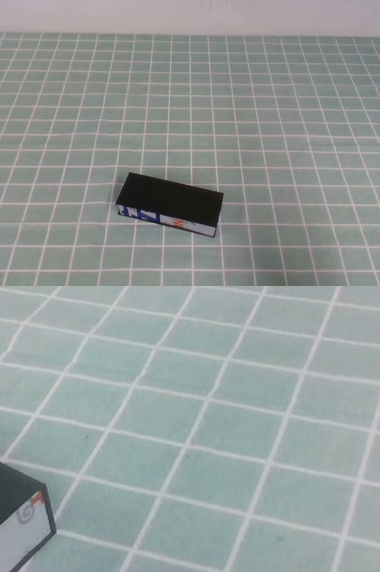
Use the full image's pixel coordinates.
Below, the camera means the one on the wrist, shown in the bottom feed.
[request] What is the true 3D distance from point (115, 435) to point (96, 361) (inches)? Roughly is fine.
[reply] 3 in
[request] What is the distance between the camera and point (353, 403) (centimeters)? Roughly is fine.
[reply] 47 cm
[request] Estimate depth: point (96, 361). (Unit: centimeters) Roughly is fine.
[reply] 51 cm
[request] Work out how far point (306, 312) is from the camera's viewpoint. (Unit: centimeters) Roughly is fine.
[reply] 55 cm
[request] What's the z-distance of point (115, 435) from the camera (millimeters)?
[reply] 456 mm
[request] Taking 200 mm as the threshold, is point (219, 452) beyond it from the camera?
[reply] yes
